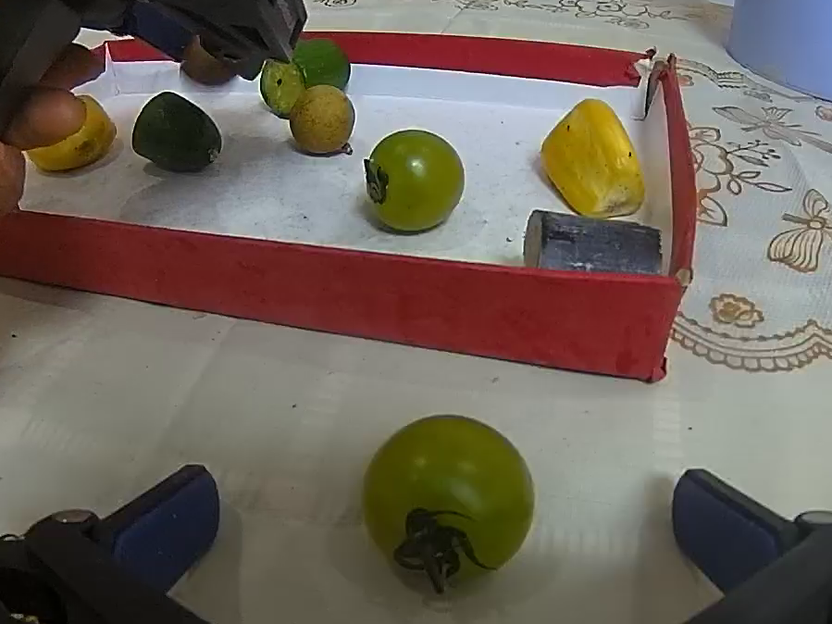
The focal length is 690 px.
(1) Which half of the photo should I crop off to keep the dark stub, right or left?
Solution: left
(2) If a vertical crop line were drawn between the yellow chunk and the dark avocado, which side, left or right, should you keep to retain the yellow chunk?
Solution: right
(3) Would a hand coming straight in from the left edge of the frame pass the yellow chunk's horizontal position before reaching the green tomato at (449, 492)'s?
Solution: no
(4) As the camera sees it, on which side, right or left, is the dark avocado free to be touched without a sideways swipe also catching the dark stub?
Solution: left
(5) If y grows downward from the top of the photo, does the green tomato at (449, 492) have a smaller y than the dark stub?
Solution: no
